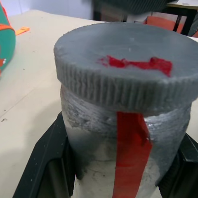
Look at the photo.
Q: Could you estimate how far the surface at (185, 92) is from the camera? No need to be exact. Tell me briefly.
A: Looking through the camera, the surface at (185, 92) is about 0.05 m away.
Q: Could you estimate how far the surface at (92, 165) is from the camera? No need to be exact. Tell me briefly.
A: Looking through the camera, the surface at (92, 165) is about 0.06 m away.
Q: Could you estimate how far the surface at (95, 175) is from the camera? No need to be exact. Tell me briefly.
A: Looking through the camera, the surface at (95, 175) is about 0.06 m away.
Q: Could you estimate how far the surface at (128, 7) is from the camera? No need to be exact. Tell me briefly.
A: Looking through the camera, the surface at (128, 7) is about 0.06 m away.
Q: Could you estimate how far the surface at (86, 138) is from the camera? No need to be exact. Tell me briefly.
A: Looking through the camera, the surface at (86, 138) is about 0.06 m away.
Q: Could you estimate how far the surface at (196, 151) is from the camera? No need to be exact. Tell me briefly.
A: Looking through the camera, the surface at (196, 151) is about 0.06 m away.
Q: Say how far the surface at (86, 138) is from the surface at (196, 151). No need to be exact. Tell me briefly.
A: The surface at (196, 151) lies at a distance from the surface at (86, 138) of about 0.04 m.
Q: The surface at (95, 175) and the surface at (122, 189): distance? No need to be exact. Tell me briefly.
A: Measured point to point, the surface at (95, 175) and the surface at (122, 189) are 0.01 m apart.
